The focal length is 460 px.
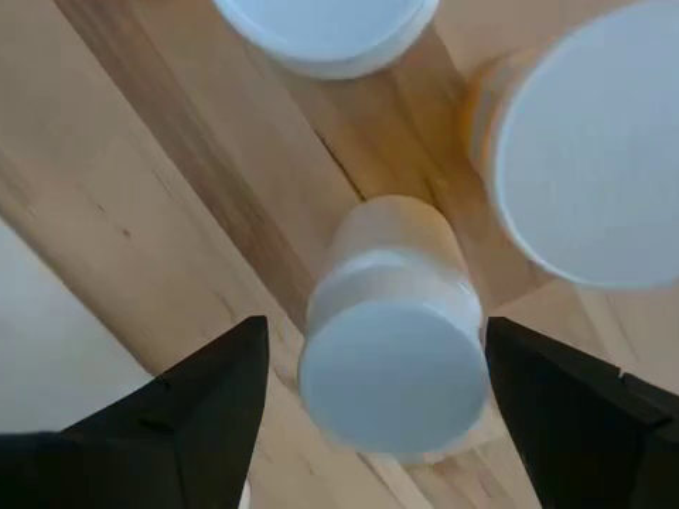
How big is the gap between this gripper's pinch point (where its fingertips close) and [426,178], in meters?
0.06

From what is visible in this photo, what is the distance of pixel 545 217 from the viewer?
0.264ft

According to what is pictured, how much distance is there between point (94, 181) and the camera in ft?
0.51

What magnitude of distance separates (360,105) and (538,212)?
74 mm

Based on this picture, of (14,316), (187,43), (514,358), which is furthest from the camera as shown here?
(14,316)

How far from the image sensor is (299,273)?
16.0 cm

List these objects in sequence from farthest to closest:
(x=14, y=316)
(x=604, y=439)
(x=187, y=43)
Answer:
(x=14, y=316) > (x=187, y=43) > (x=604, y=439)

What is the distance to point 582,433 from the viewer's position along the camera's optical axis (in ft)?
0.23

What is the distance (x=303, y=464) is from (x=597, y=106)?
17.2 cm

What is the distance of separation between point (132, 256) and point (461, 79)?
0.411 ft

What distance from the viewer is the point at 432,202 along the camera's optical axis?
146 mm

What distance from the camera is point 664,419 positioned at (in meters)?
0.06

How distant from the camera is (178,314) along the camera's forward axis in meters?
0.17

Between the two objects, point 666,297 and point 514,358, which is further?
point 666,297

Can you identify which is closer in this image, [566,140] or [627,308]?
[566,140]

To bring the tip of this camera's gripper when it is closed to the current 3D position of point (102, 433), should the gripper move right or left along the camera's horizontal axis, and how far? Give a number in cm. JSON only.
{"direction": "left", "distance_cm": 4.0}

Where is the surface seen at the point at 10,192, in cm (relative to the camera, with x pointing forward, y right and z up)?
(15.9, -11.5, 2.2)

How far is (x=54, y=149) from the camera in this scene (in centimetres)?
15.2

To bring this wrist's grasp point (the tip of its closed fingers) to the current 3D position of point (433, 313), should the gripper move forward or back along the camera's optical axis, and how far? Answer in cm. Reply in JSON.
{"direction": "back", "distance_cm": 2.4}

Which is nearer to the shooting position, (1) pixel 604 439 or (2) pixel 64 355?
(1) pixel 604 439

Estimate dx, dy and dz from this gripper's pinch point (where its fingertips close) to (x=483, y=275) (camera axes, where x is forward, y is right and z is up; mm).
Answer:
(44, 38, 12)

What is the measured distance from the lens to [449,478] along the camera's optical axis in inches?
7.35

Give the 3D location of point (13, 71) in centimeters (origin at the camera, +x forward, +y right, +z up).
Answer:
(14.4, -10.4, 5.8)

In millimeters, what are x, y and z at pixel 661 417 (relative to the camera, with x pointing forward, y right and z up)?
(60, 43, -22)

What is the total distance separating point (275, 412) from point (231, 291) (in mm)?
54

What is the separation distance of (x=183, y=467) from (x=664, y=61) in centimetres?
9.3

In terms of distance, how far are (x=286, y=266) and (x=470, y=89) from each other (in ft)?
0.27
